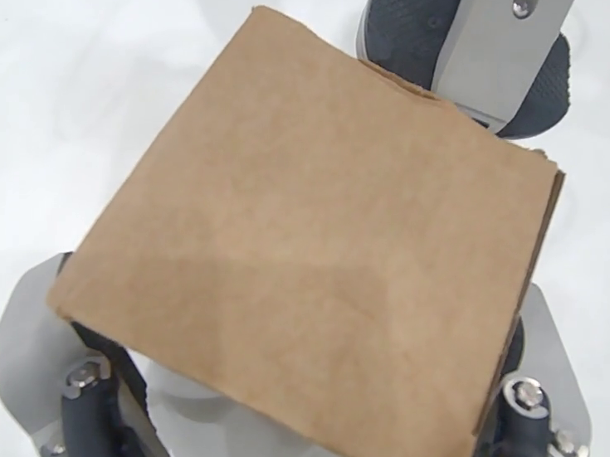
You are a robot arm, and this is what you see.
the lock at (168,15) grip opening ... no lock in this image
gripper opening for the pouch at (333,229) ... pouch not found
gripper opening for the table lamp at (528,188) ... not in this picture
